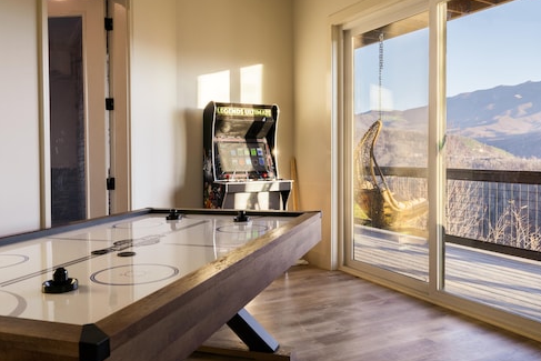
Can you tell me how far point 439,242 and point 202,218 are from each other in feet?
6.29

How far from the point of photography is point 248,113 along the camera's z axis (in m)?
4.39

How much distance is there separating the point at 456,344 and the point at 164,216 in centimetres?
187

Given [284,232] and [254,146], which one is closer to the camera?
[284,232]

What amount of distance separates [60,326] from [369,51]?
12.9ft

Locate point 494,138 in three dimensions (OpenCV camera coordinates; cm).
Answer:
(151, -29, 309)

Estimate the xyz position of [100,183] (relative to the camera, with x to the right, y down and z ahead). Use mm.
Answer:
(-1453, 27, 3883)

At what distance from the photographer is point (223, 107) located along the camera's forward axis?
168 inches

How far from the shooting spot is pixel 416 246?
12.5ft

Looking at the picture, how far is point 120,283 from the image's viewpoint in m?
1.21

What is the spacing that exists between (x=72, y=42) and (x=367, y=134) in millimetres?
3039

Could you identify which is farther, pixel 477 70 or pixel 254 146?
pixel 254 146

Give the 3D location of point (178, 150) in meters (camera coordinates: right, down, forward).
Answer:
(-0.89, -0.29, 4.37)

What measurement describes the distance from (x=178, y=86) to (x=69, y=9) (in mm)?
1128

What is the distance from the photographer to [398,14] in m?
3.82

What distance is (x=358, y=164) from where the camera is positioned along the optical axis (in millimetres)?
4400

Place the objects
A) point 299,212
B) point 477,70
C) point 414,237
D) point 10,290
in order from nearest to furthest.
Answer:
1. point 10,290
2. point 299,212
3. point 477,70
4. point 414,237

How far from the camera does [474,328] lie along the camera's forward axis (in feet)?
9.80

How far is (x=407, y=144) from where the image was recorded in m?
3.83

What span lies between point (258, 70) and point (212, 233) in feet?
10.3

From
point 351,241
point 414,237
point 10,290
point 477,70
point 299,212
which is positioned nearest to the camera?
point 10,290

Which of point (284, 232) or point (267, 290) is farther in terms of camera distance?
point (267, 290)

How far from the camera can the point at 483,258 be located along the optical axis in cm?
326
